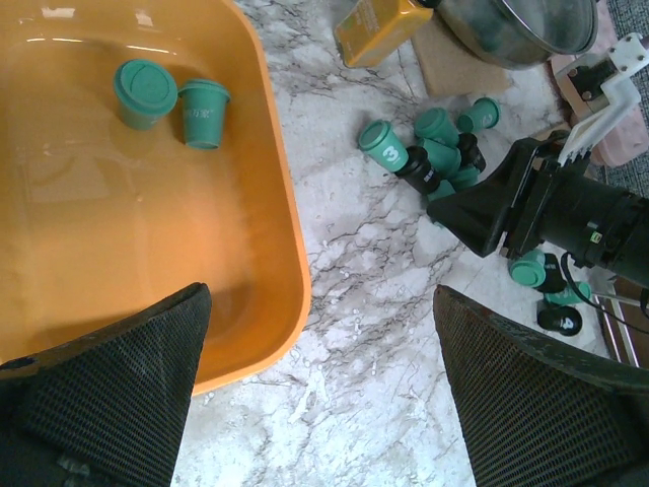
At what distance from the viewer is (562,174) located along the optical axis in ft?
0.943

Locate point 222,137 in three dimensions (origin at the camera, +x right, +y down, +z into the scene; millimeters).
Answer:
(-76, -80, 296)

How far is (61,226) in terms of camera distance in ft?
0.783

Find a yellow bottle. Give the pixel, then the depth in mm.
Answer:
[381,24], 332 mm

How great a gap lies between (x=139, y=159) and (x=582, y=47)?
497mm

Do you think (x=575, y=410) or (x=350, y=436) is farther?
(x=350, y=436)

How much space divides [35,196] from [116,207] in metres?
0.043

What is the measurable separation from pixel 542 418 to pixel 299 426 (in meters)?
0.258

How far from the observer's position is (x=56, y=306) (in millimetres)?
231

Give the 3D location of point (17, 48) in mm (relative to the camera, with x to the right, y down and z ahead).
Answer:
(-185, -118, 237)

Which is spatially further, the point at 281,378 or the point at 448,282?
the point at 448,282

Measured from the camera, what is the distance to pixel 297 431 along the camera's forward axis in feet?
0.982

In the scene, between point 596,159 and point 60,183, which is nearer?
point 60,183

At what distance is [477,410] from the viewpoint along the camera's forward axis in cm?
10.6

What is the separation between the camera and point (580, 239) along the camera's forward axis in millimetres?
286

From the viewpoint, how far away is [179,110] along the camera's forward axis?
0.286m

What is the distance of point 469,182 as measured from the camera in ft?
1.327

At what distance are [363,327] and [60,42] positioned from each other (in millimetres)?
300
